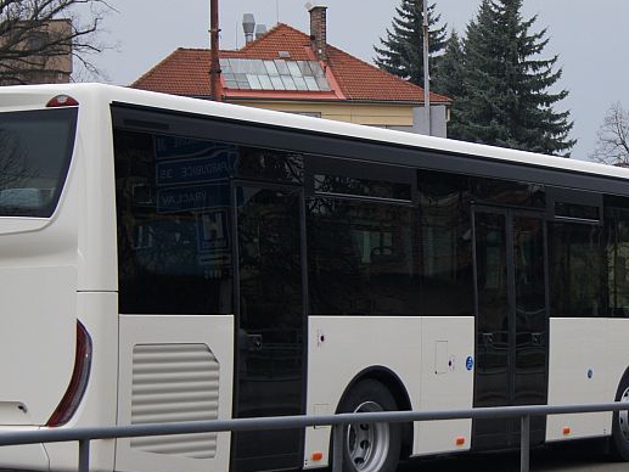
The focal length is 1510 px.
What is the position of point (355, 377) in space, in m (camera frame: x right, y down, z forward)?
(0.34, 1.18, 12.56)

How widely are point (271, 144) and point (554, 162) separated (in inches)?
187

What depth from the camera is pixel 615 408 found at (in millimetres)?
9731

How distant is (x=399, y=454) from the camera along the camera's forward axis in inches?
450

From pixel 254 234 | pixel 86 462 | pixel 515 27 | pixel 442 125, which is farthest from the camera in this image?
pixel 515 27

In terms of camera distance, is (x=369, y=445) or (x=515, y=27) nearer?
(x=369, y=445)

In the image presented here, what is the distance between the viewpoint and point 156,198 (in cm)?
1072

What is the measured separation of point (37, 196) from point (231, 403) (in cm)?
209

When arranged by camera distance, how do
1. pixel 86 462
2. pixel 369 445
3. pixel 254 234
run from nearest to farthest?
pixel 86 462 < pixel 369 445 < pixel 254 234

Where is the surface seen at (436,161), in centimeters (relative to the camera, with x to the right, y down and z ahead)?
(112, -69, 1390)

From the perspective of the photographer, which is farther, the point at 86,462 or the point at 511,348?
the point at 511,348

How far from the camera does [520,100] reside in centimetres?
7106

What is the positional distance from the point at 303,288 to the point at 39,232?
245cm

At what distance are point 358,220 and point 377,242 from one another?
1.03ft

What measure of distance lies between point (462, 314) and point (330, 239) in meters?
2.12

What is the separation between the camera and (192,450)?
793cm

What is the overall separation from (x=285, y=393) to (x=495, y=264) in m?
3.60

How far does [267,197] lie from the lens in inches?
466

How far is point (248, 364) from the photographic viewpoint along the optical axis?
37.1 feet

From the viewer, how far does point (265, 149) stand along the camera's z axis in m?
11.9

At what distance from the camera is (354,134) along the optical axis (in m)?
12.9

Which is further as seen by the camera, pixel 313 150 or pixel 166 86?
pixel 166 86

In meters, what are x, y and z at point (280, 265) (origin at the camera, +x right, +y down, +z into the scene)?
(-0.27, 0.23, 11.80)
